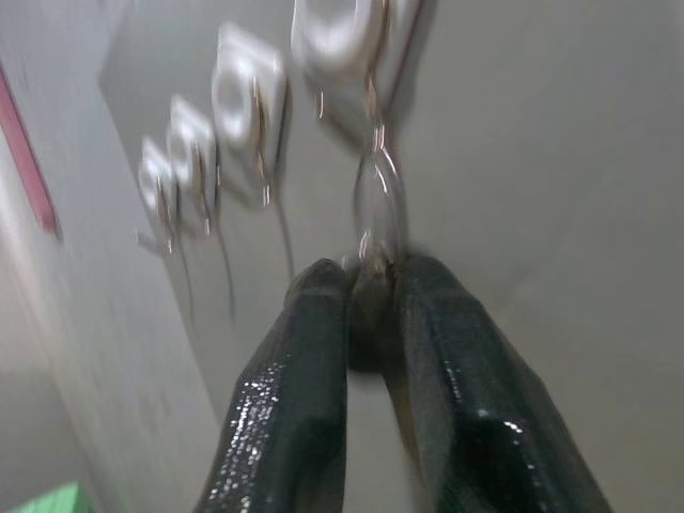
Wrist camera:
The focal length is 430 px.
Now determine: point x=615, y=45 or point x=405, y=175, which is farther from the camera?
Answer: Point x=405, y=175.
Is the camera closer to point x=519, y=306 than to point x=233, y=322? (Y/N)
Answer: Y.
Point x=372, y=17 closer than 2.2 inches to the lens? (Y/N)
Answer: N.
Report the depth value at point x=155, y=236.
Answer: 12.4 inches.
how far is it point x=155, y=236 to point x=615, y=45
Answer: 11.9 inches.
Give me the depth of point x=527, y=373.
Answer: 2.5 inches.
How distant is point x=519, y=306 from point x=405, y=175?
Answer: 1.7 inches.
